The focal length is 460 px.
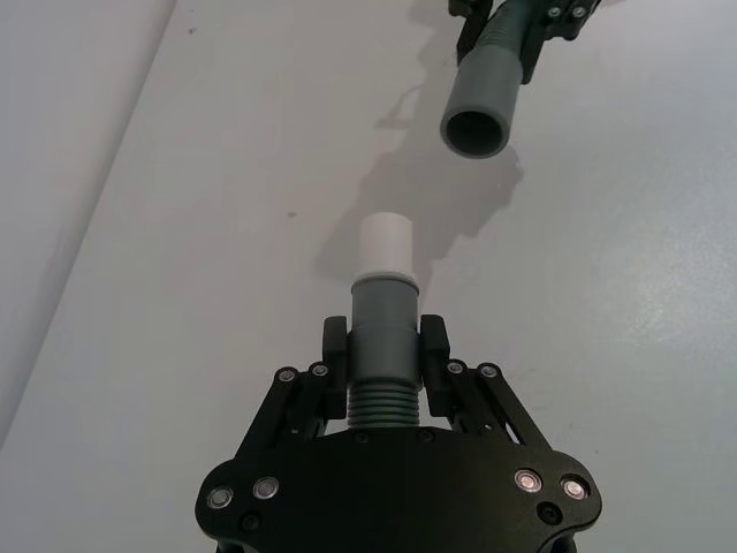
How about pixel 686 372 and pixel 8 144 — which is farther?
pixel 8 144

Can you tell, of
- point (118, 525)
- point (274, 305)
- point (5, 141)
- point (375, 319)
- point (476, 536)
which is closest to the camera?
point (476, 536)

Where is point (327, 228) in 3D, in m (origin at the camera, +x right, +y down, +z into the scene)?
(-0.031, -0.030, 0.332)

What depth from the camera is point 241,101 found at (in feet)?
1.39

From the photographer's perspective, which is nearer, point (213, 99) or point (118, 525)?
point (118, 525)

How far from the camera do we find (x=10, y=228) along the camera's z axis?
0.38 meters

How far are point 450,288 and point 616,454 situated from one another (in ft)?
0.42

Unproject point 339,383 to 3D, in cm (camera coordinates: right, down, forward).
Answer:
(-1.0, 3.6, 14.4)

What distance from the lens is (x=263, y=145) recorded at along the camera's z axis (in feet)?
1.27

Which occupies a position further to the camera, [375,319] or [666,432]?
[666,432]

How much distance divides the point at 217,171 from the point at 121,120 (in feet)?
0.62

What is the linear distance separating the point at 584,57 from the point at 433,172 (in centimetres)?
15.2

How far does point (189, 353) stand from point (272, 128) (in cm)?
21.1

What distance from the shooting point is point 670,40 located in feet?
1.10

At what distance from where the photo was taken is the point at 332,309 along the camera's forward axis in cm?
29.6

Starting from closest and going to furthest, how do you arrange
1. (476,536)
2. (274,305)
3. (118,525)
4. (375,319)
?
(476,536)
(375,319)
(118,525)
(274,305)

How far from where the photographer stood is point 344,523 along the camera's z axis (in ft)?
0.29

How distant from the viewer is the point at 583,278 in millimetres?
288

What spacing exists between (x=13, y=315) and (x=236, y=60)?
306 millimetres

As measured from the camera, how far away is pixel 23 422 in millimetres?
282

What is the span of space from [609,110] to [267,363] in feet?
0.99

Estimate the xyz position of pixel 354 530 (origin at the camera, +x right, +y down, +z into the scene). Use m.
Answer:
(-0.003, 0.051, 0.088)

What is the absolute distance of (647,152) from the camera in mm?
314
